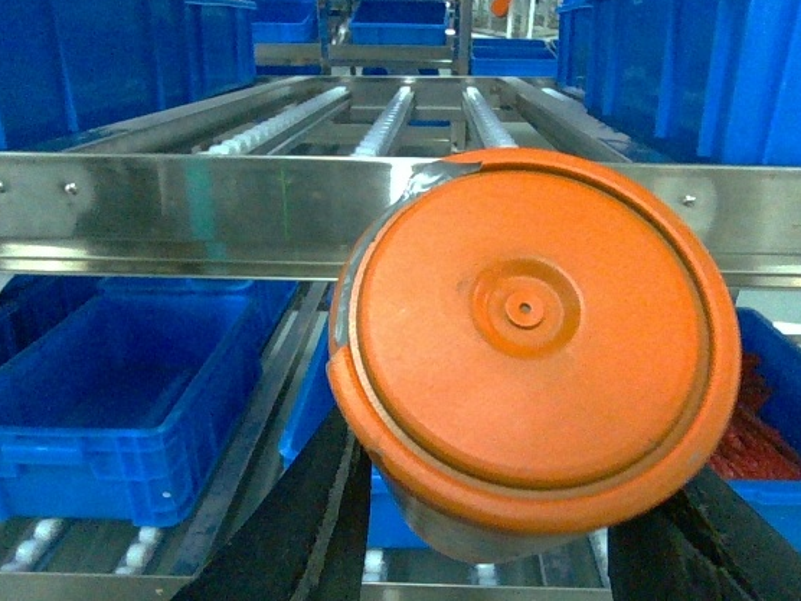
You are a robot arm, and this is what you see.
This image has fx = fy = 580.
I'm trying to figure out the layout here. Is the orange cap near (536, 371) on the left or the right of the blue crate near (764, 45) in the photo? left
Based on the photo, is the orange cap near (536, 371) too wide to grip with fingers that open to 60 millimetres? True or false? false
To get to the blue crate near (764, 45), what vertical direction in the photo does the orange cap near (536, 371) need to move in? up
